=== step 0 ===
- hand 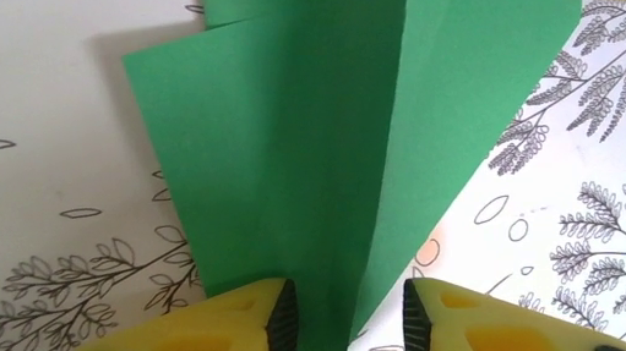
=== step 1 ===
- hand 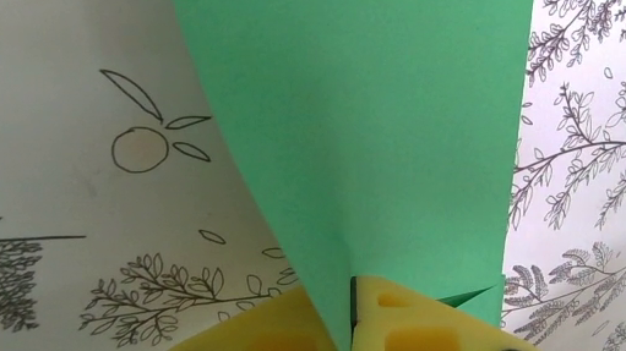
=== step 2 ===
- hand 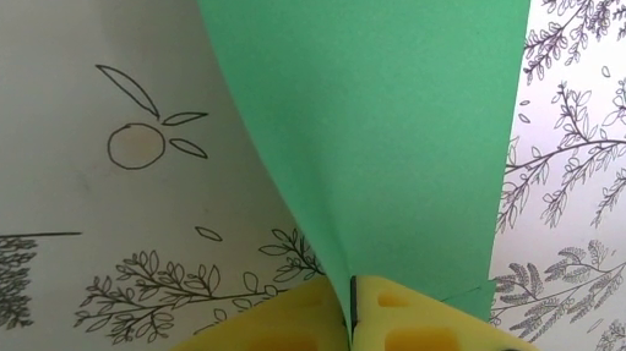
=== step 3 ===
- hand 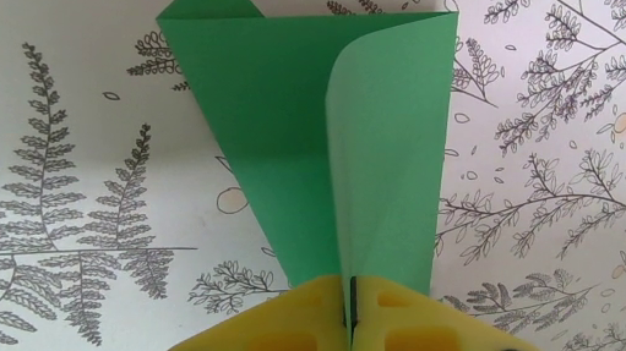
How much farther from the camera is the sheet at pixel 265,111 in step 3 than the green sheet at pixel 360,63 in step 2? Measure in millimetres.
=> 26 millimetres.
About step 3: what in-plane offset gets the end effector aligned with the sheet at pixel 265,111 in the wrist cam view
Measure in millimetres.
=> Left by 21 millimetres and up by 23 millimetres.
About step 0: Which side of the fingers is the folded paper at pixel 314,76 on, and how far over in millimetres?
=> Left by 7 millimetres.
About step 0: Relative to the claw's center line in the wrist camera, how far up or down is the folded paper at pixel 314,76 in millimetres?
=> Up by 40 millimetres.
